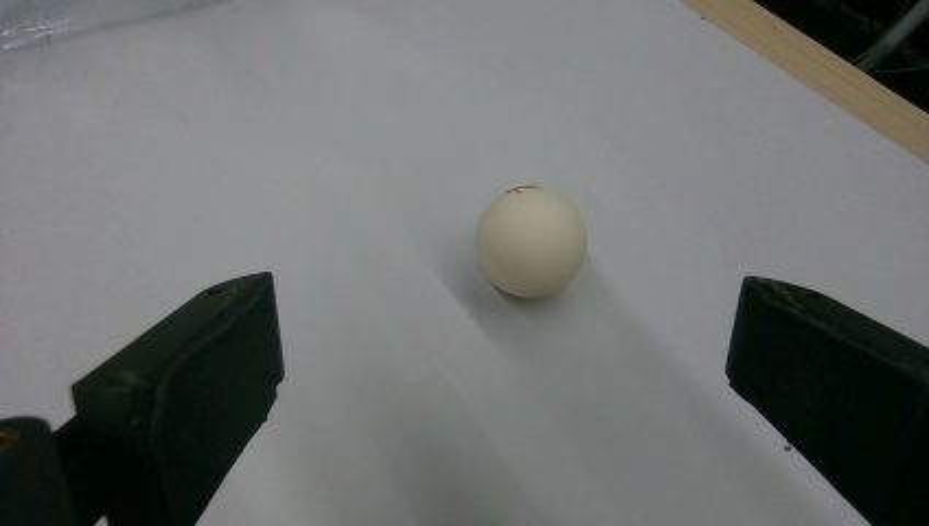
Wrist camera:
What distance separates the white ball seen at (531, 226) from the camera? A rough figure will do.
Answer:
16 centimetres
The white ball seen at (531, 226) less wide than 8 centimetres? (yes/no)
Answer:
yes
